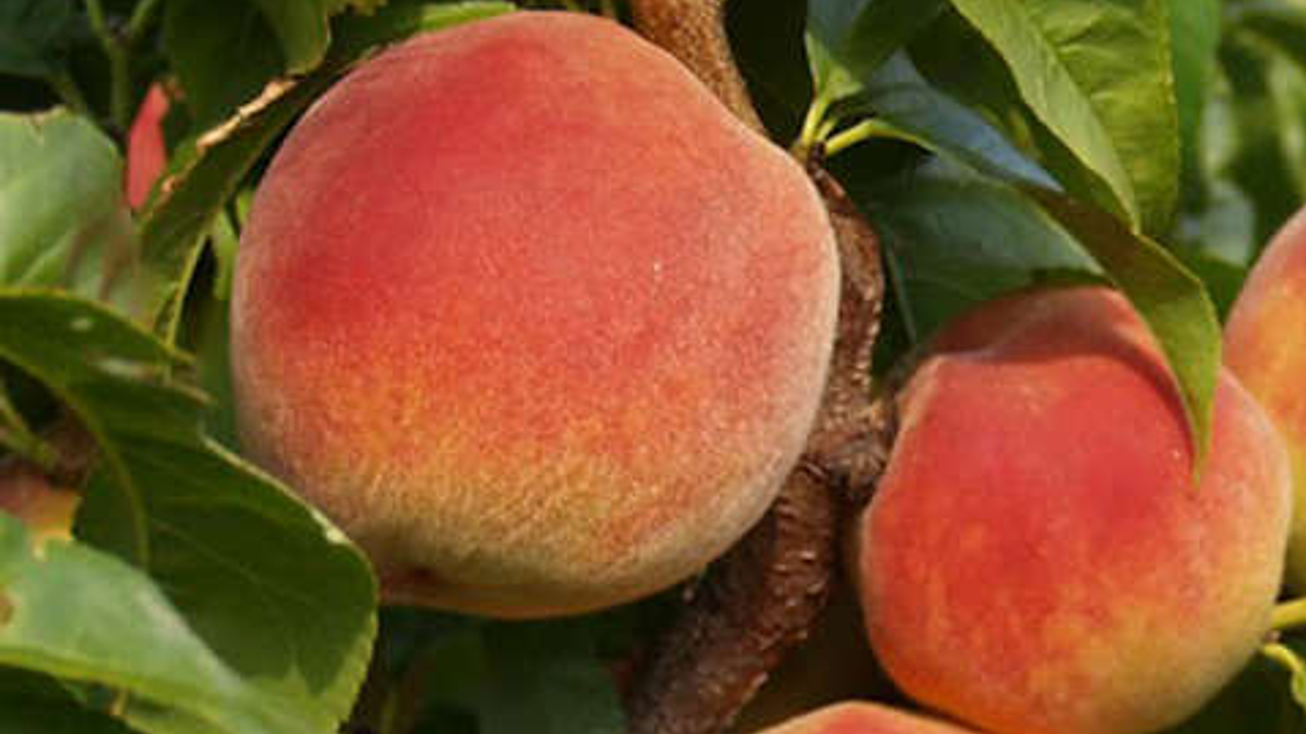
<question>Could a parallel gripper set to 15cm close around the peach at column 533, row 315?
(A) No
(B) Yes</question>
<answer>(B)</answer>
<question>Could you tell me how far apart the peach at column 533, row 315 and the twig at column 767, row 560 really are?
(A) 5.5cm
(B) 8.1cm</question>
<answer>(B)</answer>
